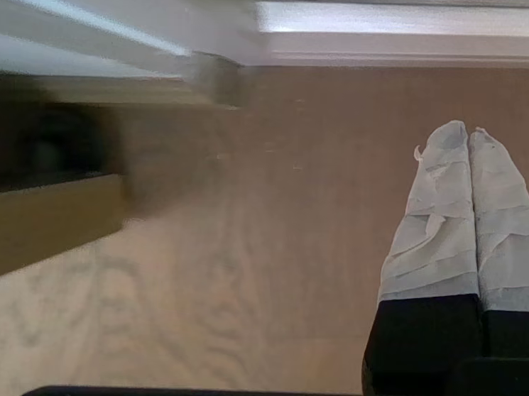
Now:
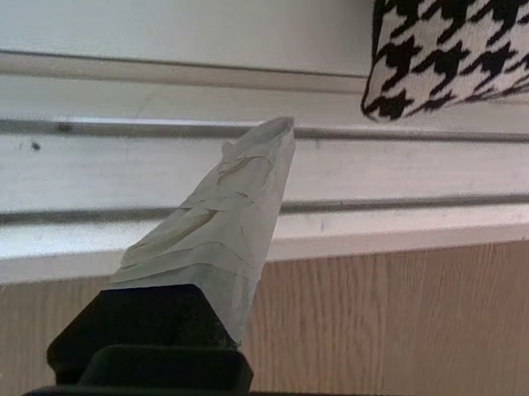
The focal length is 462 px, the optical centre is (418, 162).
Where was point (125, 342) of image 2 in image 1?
on the gripper
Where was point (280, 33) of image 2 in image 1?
out of view
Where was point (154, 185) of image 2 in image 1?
out of view
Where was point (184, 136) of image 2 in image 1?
out of view
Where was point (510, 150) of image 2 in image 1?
out of view
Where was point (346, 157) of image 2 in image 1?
out of view
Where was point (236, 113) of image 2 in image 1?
out of view
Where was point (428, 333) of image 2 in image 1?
out of view
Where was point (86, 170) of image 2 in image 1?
out of view
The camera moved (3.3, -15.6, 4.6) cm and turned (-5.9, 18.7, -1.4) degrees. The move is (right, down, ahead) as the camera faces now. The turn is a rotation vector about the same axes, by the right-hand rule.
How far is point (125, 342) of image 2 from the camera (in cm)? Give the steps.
Match in image 1: it moves with the camera, so can't triangulate
Estimated depth ≈ 7.0 cm
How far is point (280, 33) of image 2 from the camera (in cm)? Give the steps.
Match in image 1: out of view, so can't triangulate
Estimated depth ≈ 21.7 cm
